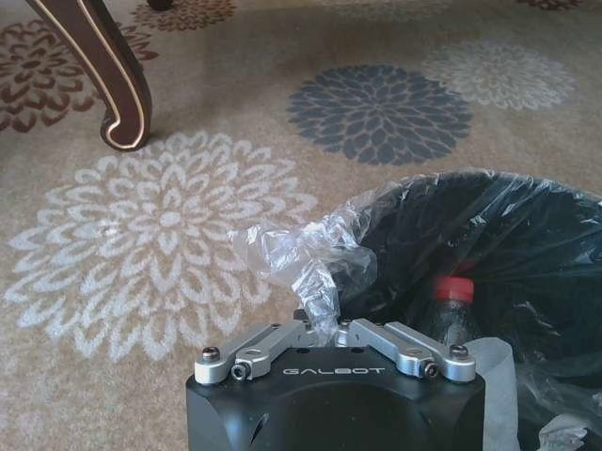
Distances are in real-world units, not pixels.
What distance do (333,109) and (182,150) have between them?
1.034ft

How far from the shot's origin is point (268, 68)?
2.910 feet

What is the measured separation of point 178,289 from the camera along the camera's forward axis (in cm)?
49.3

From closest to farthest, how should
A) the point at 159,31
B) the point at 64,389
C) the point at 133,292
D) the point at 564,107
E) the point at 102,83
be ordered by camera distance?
the point at 64,389 < the point at 133,292 < the point at 102,83 < the point at 564,107 < the point at 159,31

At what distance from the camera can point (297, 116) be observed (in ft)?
2.469

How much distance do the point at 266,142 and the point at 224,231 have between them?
0.733 feet

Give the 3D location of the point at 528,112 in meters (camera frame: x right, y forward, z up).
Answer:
(0.464, 0.764, 0.246)

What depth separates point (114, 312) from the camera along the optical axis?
0.471 meters

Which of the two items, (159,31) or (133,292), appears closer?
(133,292)

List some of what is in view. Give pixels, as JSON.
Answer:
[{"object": "bottle", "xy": [451, 311]}, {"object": "clear bag", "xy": [301, 258]}]

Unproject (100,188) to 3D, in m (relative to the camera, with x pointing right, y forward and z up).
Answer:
(-0.341, 0.619, 0.072)

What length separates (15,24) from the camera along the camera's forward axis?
3.410 feet

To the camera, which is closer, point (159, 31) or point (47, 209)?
point (47, 209)

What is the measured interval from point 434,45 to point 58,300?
1002 millimetres

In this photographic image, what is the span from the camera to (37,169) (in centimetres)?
65.0

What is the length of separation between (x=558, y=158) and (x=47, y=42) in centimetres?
123.3

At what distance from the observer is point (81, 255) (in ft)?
1.738

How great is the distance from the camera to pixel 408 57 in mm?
919
